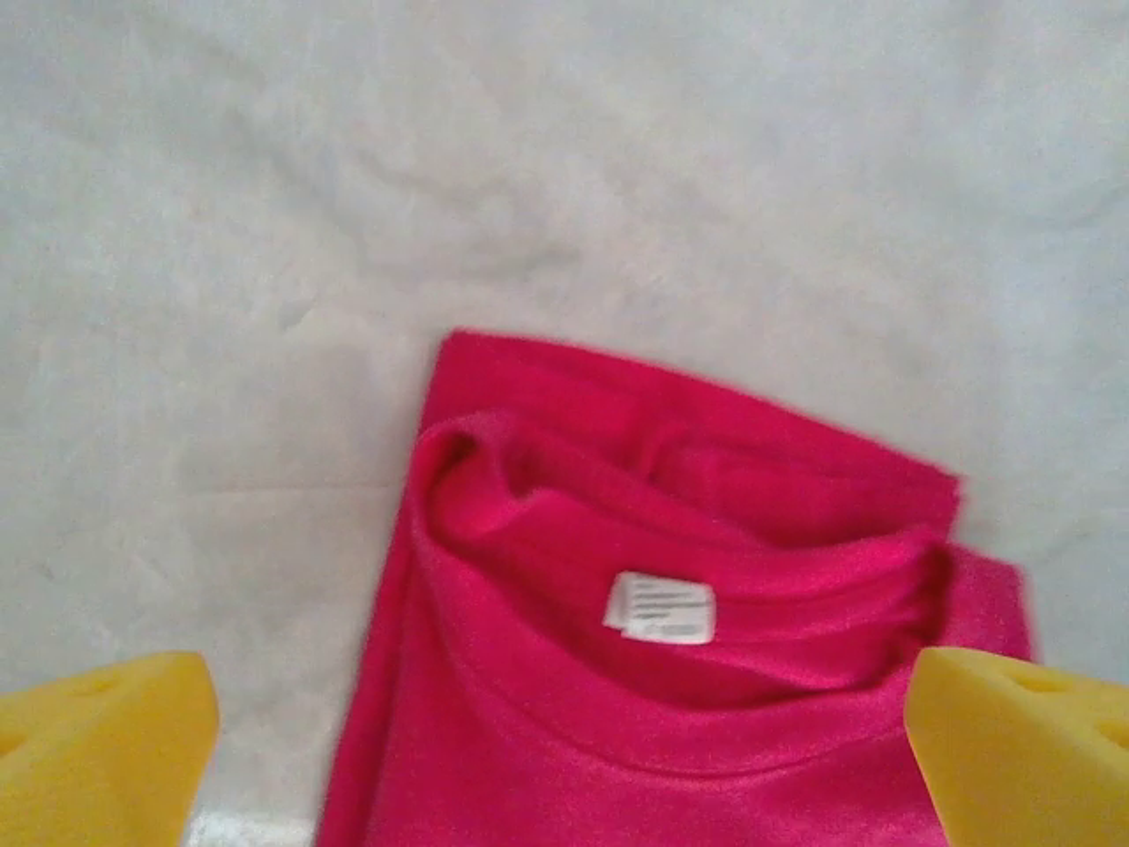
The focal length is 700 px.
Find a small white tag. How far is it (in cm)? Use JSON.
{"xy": [660, 609], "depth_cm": 19.5}
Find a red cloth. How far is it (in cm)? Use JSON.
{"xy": [512, 722], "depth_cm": 19.2}
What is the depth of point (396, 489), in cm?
19.8
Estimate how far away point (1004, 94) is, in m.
0.262
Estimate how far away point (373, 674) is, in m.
0.193
